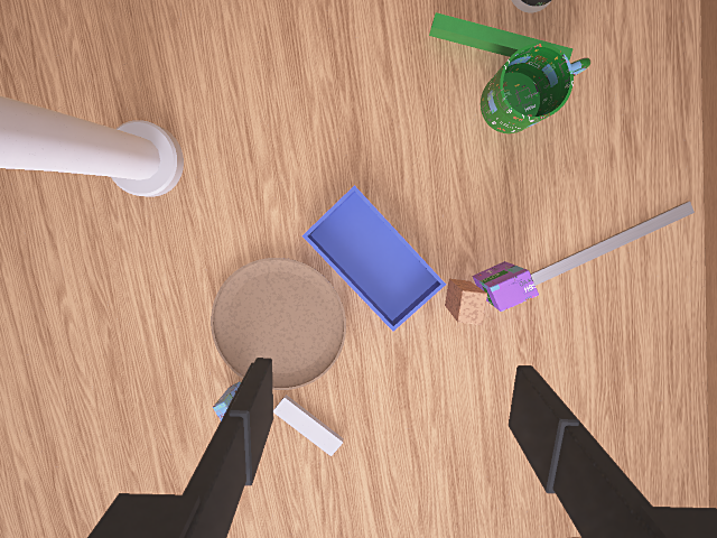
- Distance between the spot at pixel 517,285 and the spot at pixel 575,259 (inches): 4.9
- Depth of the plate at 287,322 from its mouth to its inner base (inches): 0.4
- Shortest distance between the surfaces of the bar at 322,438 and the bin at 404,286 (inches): 6.5
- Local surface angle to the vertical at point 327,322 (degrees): 88
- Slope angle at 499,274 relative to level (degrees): 90
